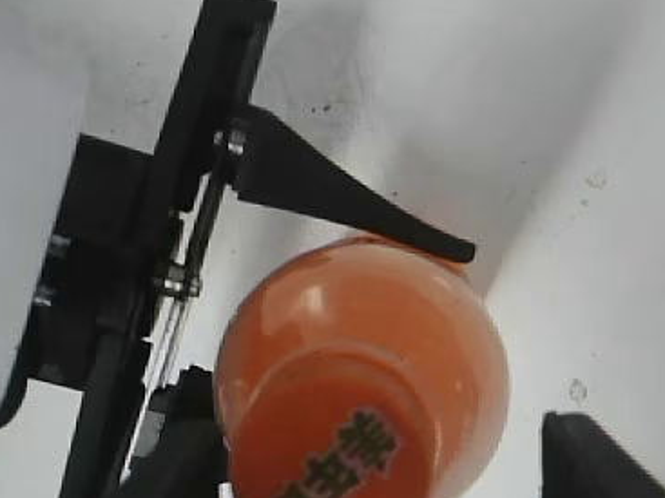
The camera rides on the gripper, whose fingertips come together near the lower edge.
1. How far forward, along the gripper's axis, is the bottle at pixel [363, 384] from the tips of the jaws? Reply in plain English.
The gripper's remaining advance to be level with the bottle at pixel [363, 384] is 0.4 in.
